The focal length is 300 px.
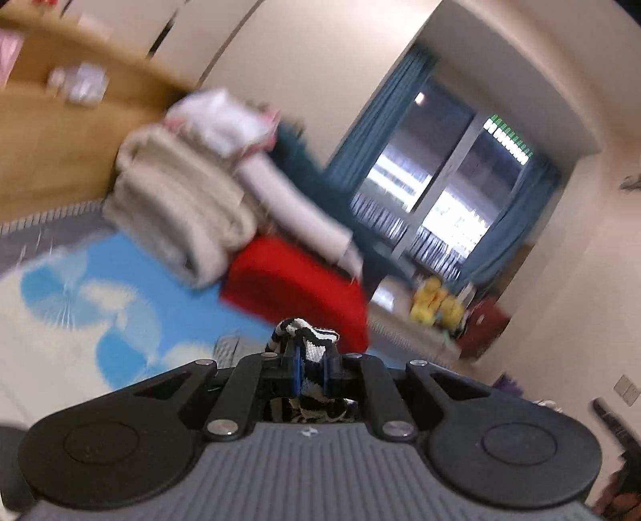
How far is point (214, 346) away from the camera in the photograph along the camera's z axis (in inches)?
30.63

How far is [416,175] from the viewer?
2.224 m

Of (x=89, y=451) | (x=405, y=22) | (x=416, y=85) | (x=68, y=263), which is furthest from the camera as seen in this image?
(x=416, y=85)

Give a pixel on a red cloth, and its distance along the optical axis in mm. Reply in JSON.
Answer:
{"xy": [297, 289], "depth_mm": 934}

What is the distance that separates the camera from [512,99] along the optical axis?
1.700 metres

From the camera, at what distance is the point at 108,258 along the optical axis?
780 millimetres

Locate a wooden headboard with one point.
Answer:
[60, 132]

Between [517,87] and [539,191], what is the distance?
90.2cm

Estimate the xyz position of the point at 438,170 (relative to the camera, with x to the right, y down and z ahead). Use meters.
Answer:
(1.024, -0.796, 2.191)

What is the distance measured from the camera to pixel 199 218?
883mm

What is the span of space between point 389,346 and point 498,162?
1.894 metres

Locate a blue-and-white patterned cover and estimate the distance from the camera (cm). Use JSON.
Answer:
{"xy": [80, 293], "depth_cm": 59.3}

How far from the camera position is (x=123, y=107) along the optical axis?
0.732 meters

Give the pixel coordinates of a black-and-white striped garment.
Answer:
(305, 338)

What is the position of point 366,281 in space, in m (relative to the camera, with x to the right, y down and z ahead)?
(0.211, 0.052, 1.161)

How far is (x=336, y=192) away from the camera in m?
1.067

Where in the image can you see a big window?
(437, 176)

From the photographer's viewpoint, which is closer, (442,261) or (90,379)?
(90,379)

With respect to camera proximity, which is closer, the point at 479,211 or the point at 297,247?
the point at 297,247

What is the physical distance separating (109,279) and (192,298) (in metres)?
0.282

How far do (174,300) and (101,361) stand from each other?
0.363 m

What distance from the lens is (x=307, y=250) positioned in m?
1.066
